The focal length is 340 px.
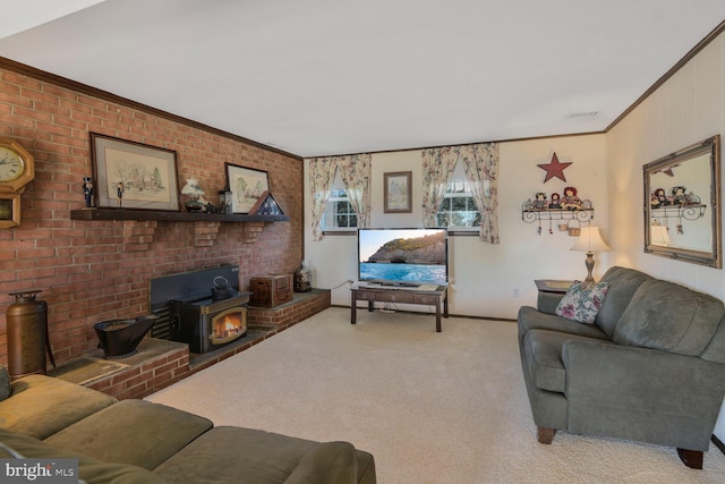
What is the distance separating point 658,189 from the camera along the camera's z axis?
9.42 ft

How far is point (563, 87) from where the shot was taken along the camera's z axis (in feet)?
9.57

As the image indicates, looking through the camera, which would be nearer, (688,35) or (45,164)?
(688,35)

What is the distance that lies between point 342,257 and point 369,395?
305 centimetres

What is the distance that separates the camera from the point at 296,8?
1.83 meters

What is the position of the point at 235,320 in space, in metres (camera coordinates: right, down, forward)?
(-1.39, 0.85, 3.75)

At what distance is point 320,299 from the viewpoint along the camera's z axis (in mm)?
5344

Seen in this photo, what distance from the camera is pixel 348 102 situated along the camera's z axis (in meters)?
3.23

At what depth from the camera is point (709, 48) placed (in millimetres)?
2178

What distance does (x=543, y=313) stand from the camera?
10.8 feet

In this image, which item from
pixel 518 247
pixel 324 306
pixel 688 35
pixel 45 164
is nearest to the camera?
pixel 688 35

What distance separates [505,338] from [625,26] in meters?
3.12

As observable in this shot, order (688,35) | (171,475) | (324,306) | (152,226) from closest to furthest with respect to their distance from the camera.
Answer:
(171,475) < (688,35) < (152,226) < (324,306)

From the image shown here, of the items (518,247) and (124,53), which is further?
(518,247)

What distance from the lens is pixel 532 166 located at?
4559 mm

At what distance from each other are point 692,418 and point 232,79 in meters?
3.72

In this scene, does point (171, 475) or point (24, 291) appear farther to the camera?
point (24, 291)

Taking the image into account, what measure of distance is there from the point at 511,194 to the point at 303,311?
10.8ft

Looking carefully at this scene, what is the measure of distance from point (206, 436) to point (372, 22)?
228 centimetres

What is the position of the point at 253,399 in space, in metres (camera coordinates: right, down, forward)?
(-0.84, 1.22, 2.66)

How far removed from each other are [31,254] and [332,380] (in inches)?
96.1

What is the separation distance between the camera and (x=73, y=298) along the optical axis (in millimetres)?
2693

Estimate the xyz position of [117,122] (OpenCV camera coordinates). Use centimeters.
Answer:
(-216, -105, 303)
